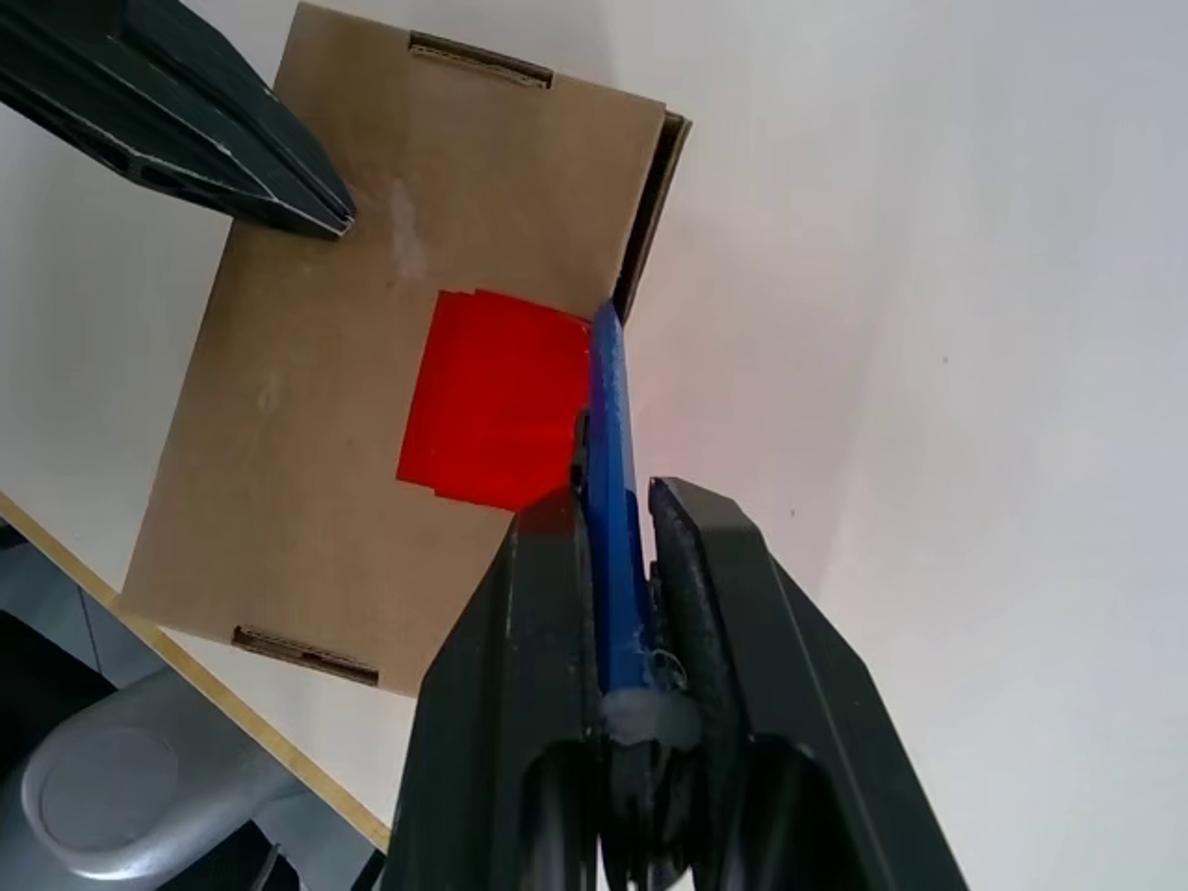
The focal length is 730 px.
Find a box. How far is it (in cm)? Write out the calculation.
Location: (502, 175)
Opposite edges: (311, 665), (497, 54)
Apparent size = √((497 - 311)² + (665 - 54)²) = 639 px
Actual size ≈ 11.9 cm
Depth = focal length · actual size / apparent size = 730 · 11.9 / 639 = 13.6 cm
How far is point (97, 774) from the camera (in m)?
0.31
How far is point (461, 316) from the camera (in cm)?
13.8
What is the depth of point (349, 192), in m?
0.14
